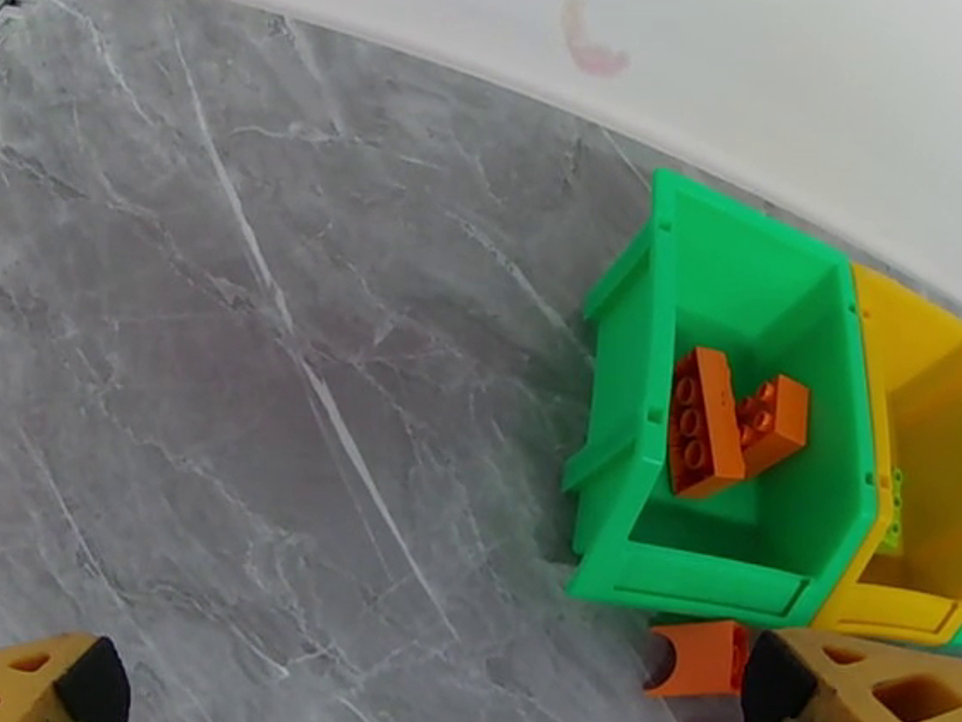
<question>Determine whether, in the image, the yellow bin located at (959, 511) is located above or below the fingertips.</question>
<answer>Above.</answer>
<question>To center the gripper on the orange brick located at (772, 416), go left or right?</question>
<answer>right</answer>
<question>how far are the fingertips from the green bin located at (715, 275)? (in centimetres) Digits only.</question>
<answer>29.8</answer>
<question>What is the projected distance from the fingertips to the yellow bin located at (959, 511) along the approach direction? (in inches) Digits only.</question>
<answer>6.5</answer>
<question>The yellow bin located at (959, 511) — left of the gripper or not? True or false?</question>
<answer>False.</answer>
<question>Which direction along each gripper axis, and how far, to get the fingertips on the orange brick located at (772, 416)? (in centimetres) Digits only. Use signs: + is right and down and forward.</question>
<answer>(15.1, 8.9, 18.9)</answer>
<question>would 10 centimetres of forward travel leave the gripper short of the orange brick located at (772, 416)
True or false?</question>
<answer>True.</answer>
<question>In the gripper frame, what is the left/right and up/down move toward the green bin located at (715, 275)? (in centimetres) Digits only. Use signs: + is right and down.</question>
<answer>(13.9, 5.0)</answer>
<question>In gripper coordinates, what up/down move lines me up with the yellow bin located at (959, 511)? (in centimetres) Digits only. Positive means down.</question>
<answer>14.7</answer>
